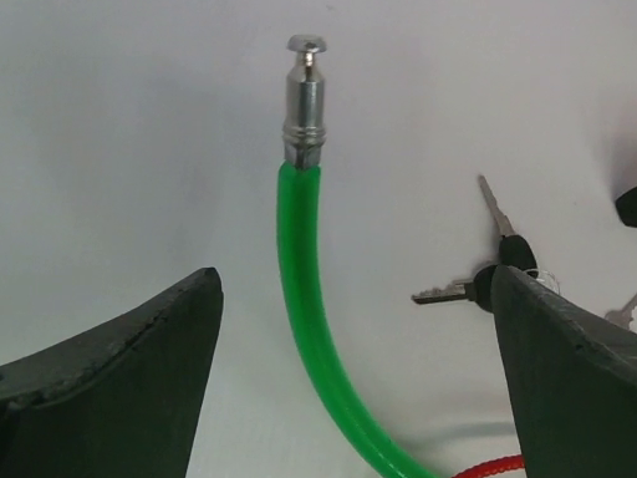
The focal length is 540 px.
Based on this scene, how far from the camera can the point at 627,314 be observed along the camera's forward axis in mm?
263

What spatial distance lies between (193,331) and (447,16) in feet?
0.68

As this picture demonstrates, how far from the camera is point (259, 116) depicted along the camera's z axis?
0.23 metres

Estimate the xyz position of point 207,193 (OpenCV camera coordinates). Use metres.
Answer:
(-0.044, -0.018, 0.215)

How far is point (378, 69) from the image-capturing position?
24.3cm

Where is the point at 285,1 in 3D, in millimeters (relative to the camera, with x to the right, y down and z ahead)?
(-14, -105, 235)

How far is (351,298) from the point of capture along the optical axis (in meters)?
0.23

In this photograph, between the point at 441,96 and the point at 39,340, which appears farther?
the point at 441,96

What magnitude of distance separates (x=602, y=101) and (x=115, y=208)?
0.25 meters

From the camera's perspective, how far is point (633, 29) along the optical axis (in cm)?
29.3

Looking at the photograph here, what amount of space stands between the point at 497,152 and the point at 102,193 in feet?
0.58

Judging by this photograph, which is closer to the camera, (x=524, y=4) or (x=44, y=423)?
(x=44, y=423)

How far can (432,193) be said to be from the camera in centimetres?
24.2

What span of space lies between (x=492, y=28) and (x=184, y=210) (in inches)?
7.05

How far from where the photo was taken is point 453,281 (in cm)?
23.9

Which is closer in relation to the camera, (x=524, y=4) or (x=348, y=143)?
(x=348, y=143)

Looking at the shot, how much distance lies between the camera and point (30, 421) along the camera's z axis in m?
0.07

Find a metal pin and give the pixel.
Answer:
(304,97)
